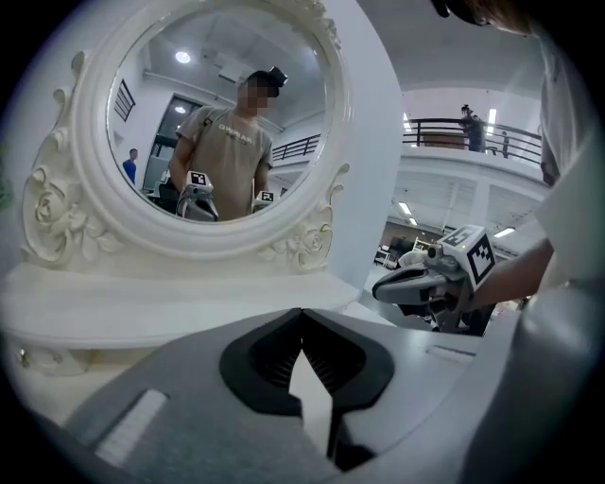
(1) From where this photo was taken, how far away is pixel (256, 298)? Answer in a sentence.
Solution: Measured from the camera, pixel (256, 298) is 23.2 centimetres away.
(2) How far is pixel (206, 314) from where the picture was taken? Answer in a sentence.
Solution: From the viewpoint of this photo, pixel (206, 314) is 15.7 centimetres away.
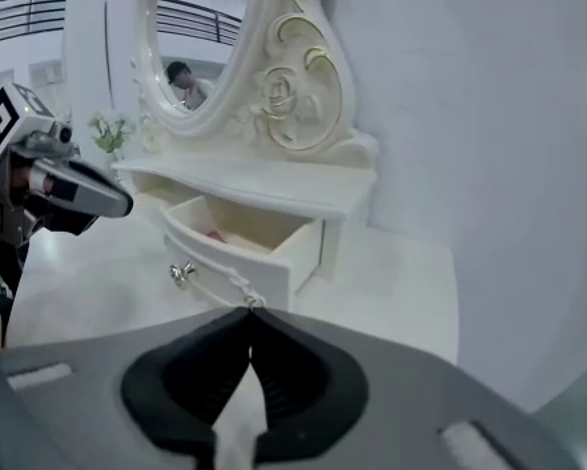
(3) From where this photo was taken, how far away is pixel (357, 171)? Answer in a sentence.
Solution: Measured from the camera, pixel (357, 171) is 23.9 centimetres away.
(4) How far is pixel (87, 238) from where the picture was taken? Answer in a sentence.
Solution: From the viewpoint of this photo, pixel (87, 238) is 25.2 centimetres away.
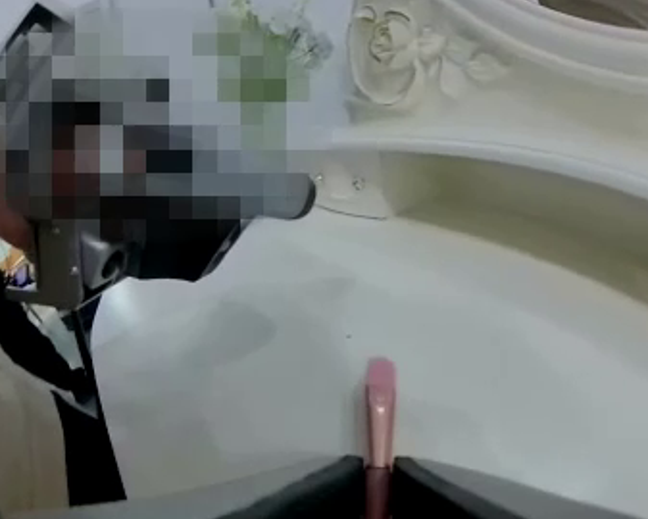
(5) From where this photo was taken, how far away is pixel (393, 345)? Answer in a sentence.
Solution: Measured from the camera, pixel (393, 345) is 16.6 centimetres away.
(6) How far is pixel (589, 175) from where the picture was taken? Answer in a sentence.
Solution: From the viewpoint of this photo, pixel (589, 175) is 12.5 centimetres away.
